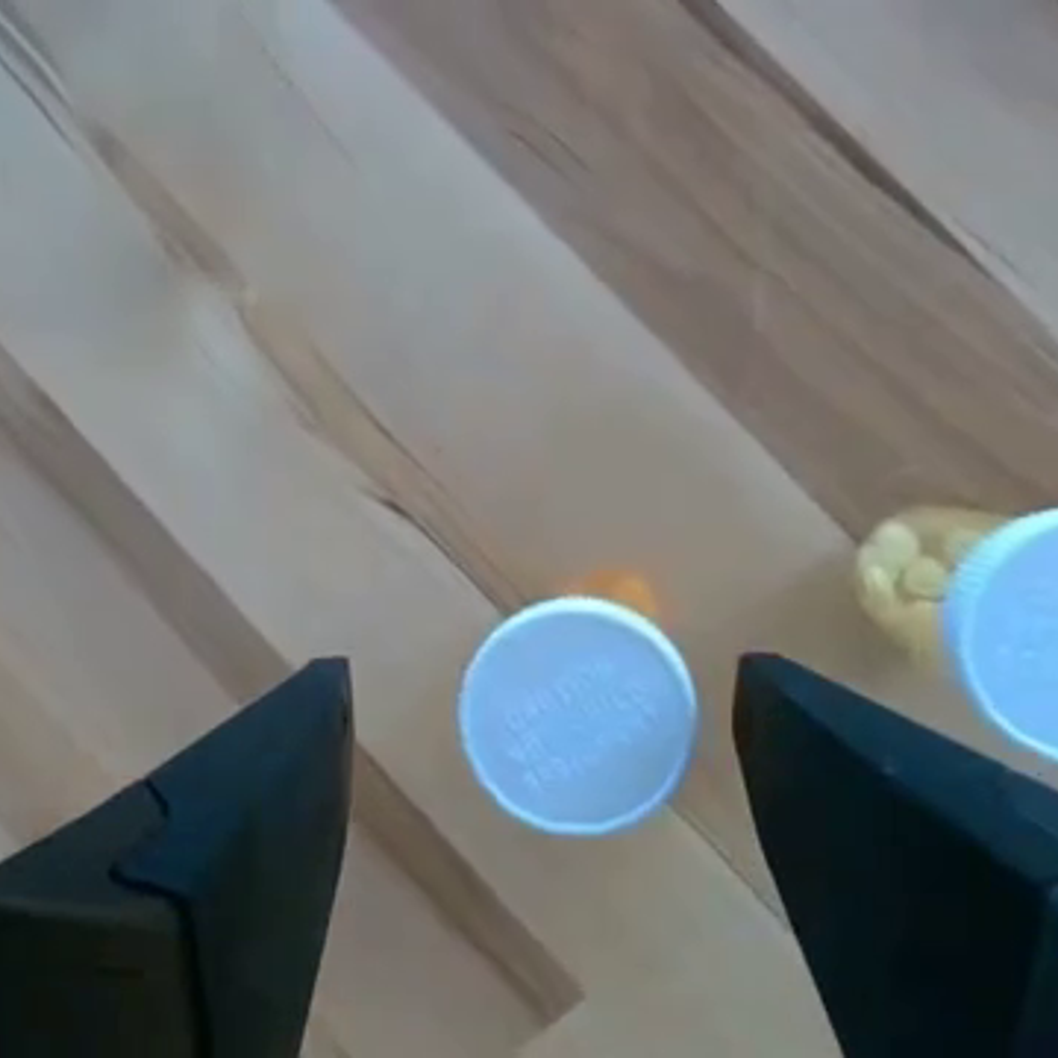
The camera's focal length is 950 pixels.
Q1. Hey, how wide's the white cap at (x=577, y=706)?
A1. I'd estimate 2.6 cm.

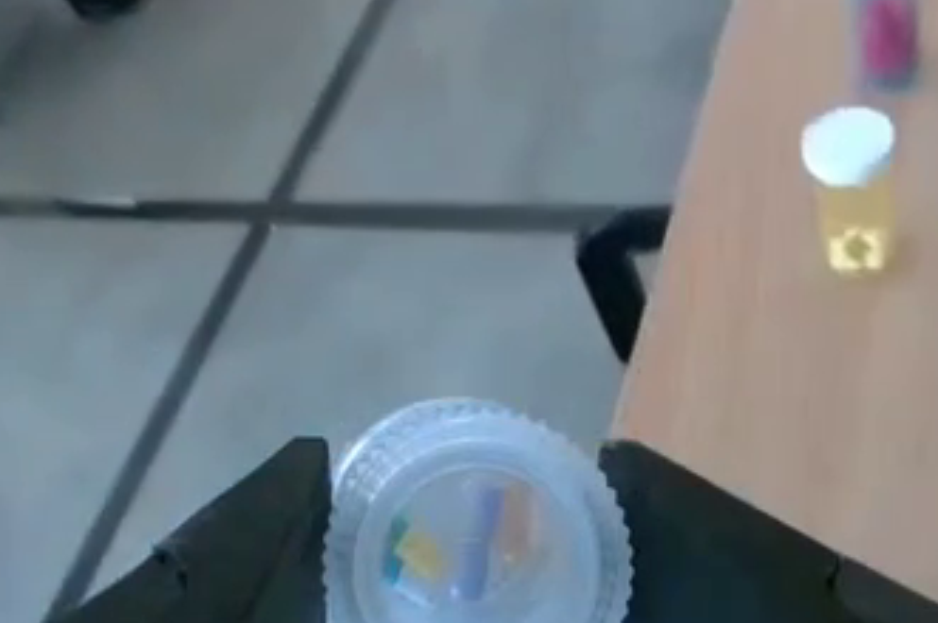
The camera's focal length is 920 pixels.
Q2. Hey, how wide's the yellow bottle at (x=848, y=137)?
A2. I'd estimate 2.4 cm.

